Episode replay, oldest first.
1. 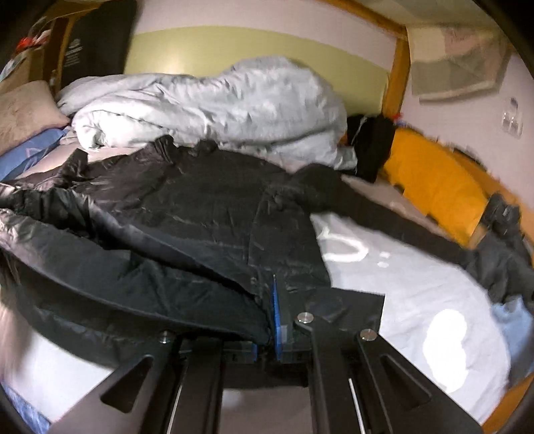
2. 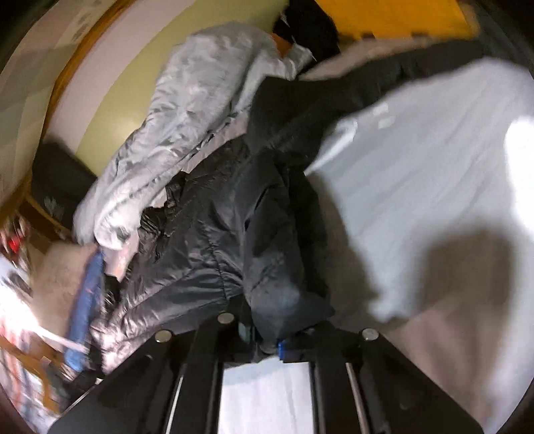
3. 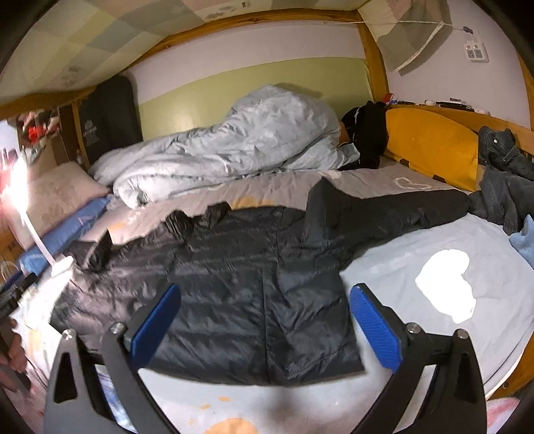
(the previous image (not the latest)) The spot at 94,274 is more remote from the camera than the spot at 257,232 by 25.3 in.
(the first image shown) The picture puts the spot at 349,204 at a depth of 16.2 in.
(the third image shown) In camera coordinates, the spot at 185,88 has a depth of 36.2 in.
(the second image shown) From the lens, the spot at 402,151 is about 5.4 in away.
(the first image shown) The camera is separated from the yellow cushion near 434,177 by 19.0 in.
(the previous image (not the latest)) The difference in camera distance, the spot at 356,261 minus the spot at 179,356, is 2.5 in.
